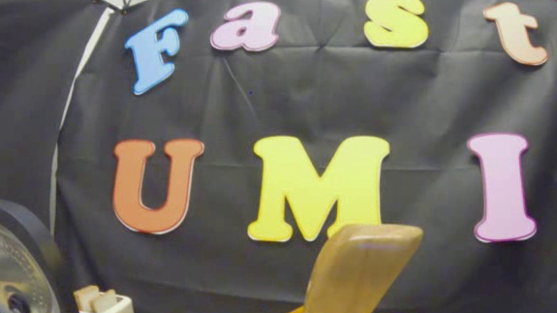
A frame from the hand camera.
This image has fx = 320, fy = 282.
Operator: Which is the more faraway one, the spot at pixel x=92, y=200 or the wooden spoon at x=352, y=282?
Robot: spot at pixel x=92, y=200
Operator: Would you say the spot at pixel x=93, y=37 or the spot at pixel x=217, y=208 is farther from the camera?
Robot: spot at pixel x=93, y=37
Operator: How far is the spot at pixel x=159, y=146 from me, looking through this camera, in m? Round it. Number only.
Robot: 0.90
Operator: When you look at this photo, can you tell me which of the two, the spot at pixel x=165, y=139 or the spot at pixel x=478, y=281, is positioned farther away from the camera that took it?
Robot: spot at pixel x=165, y=139
